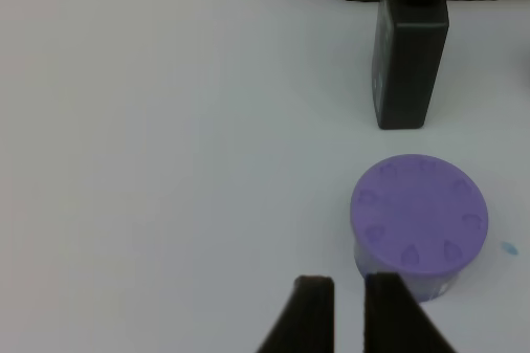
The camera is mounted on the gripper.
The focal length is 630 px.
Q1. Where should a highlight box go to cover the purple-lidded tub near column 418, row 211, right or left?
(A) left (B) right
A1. (B) right

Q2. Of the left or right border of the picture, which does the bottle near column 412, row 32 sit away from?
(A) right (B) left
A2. (B) left

